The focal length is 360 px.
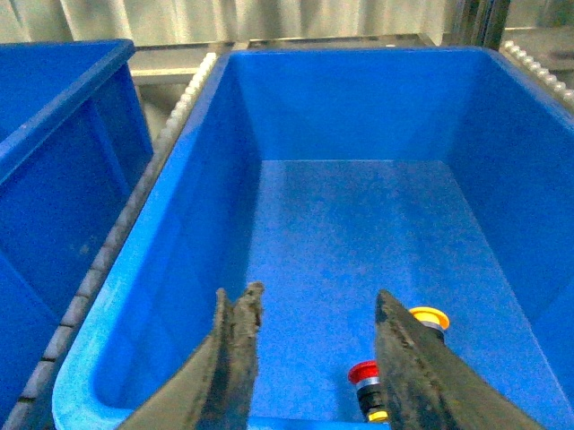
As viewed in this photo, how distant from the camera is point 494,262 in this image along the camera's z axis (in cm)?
39.7

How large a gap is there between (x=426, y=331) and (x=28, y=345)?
381mm

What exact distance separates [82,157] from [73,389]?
32.1 centimetres

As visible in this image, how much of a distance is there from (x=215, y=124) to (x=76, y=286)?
0.796ft

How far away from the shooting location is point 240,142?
0.496 m

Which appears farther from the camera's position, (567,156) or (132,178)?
(132,178)

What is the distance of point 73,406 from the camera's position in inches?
5.61

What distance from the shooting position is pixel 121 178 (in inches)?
19.24

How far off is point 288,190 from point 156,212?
0.294m

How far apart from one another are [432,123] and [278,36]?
720 mm

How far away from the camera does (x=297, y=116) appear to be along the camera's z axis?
0.512m

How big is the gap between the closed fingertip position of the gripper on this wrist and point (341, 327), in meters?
0.266

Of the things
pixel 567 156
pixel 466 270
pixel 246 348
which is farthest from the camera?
pixel 466 270

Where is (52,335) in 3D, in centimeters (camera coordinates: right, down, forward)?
(-23.9, 11.9, 36.2)

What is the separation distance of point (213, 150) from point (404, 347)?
12.17 inches

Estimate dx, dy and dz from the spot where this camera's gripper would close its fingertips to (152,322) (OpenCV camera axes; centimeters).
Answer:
(-8.8, 4.0, 11.3)

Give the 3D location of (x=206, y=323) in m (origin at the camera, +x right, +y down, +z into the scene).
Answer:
(-0.071, 0.094, 0.320)

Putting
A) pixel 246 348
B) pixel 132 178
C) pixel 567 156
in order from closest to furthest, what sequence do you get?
pixel 246 348, pixel 567 156, pixel 132 178

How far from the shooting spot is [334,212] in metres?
0.474

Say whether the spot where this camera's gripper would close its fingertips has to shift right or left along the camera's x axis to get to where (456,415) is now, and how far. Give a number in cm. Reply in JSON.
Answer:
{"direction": "right", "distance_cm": 2.2}

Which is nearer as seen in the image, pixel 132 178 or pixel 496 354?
pixel 496 354

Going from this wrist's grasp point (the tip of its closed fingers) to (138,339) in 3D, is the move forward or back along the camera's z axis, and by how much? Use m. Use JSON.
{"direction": "forward", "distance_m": 0.095}

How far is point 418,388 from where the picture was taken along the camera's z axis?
75 mm

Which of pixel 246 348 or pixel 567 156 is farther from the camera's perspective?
pixel 567 156

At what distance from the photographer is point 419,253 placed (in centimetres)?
41.5

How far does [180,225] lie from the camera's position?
261 mm

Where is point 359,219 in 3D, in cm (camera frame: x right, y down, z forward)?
(9.4, 0.1, 46.1)
